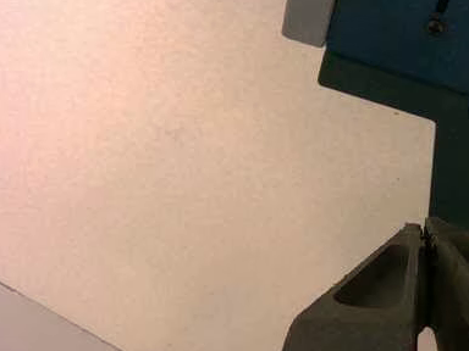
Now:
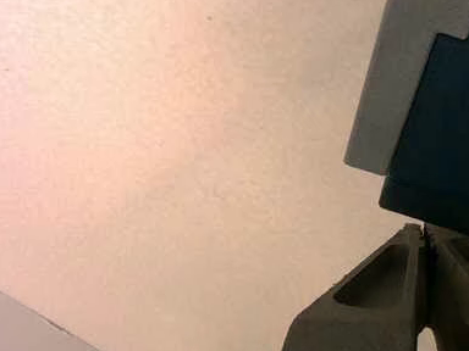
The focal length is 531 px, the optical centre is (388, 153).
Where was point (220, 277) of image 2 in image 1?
[175, 222]
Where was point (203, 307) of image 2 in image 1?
[159, 258]
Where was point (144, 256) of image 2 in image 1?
[97, 204]
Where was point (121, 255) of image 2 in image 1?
[73, 204]
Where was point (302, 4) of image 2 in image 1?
out of view
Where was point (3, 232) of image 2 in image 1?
out of view
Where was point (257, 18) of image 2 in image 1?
out of view
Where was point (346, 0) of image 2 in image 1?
out of view
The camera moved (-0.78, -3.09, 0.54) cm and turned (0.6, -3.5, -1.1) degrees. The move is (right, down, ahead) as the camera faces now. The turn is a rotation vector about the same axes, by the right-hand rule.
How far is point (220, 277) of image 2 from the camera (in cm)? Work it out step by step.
Same point in image 1: (175, 222)
Lens distortion: small
With the camera's turn undone = (175, 222) rotated by (-0.6, 3.5, 1.1) degrees = (210, 222)
Parallax in y = 222 - 277 = -55 px
Pixels from centre = 222 - 153 = 69 px
Depth = (focal length · move down - pixels from centre · move ahead) / parallax = (531 · (-3.09) - 69 · 0.54) / (-55) = (-1640.79 - 37.26) / (-55) = -1678.05 / (-55) = 30.5 cm
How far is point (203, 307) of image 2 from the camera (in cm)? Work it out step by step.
Same point in image 1: (159, 258)
Lens distortion: small
With the camera's turn undone = (159, 258) rotated by (-0.6, 3.5, 1.1) degrees = (194, 257)
Parallax in y = 257 - 307 = -50 px
Pixels from centre = 257 - 153 = 104 px
Depth = (focal length · move down - pixels from centre · move ahead) / parallax = (531 · (-3.09) - 104 · 0.54) / (-50) = (-1640.79 - 56.16) / (-50) = -1696.95 / (-50) = 33.9 cm
